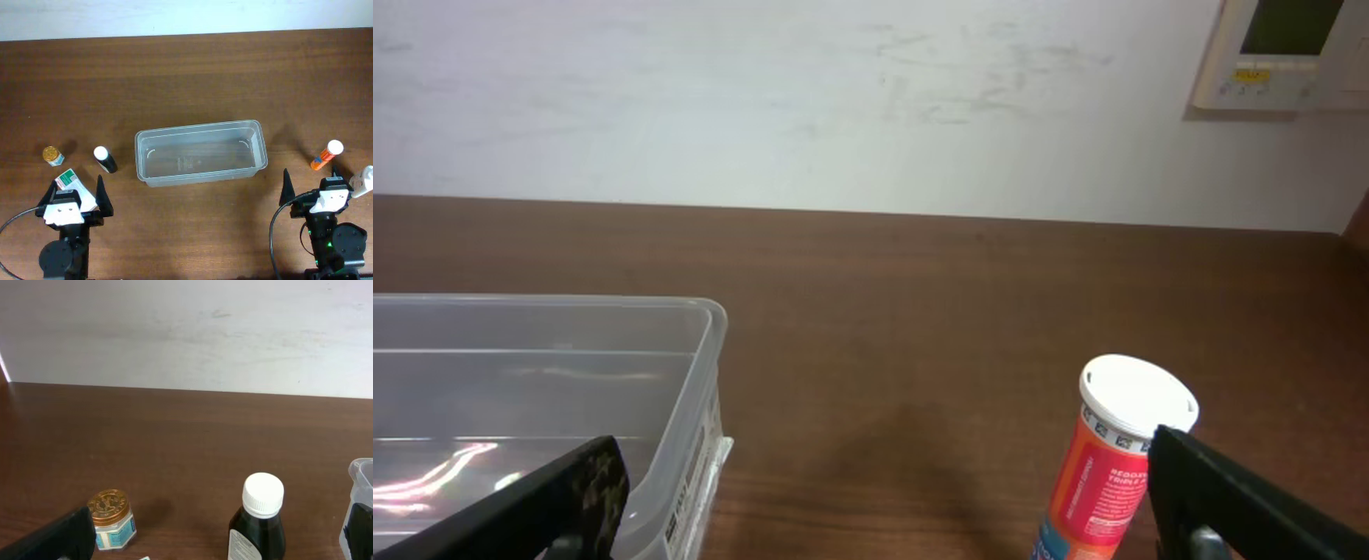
Give the two-axis move, ignoring depth, that centers the gripper on the dark bottle at 256,522. I need it in mm. A rough figure will do. Format: JSON Positive means right and down. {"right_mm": 25, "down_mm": 78}
how far do the fingers have to go forward to get to the dark bottle at 256,522
I need it in mm. A rough figure will do. Format: JSON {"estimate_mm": 73}
